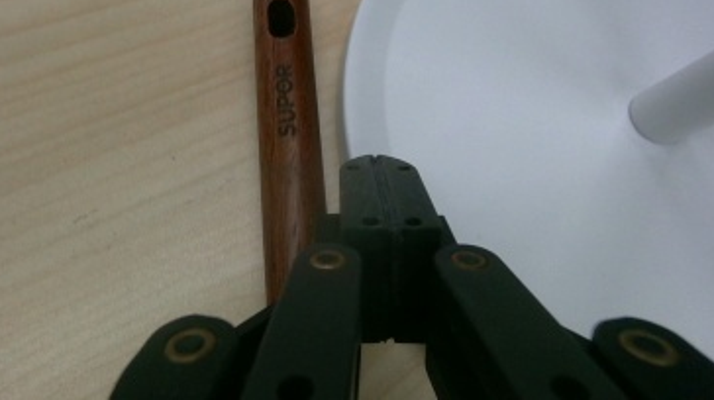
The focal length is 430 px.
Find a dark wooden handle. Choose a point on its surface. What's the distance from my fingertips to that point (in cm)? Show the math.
Where the fingertips would meet: pixel (370, 193), depth: about 11.4 cm
Dark wooden handle: pixel (289, 116), depth: about 12.1 cm
Ahead = object depth - fingertip depth = 12.1 - 11.4 = 0.7 cm
Right of the fingertips: about -2.2 cm
Down from the fingertips: about -2.1 cm
Straight-line distance = sqrt(ahead^2 + right^2 + down^2) = sqrt(0.7^2 + (-2.2)^2 + (-2.1)^2) = 3.1 cm
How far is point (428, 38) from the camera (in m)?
0.140
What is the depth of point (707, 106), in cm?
11.9
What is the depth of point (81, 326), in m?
0.111
